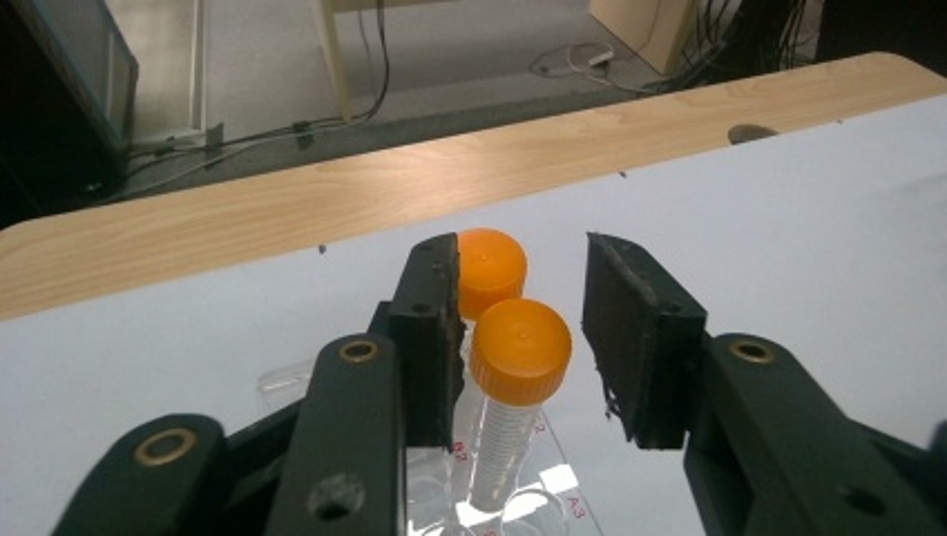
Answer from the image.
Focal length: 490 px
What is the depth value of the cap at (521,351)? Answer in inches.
I'd estimate 3.4 in.

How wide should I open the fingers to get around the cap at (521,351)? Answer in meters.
About 0.018 m, judging by the image.

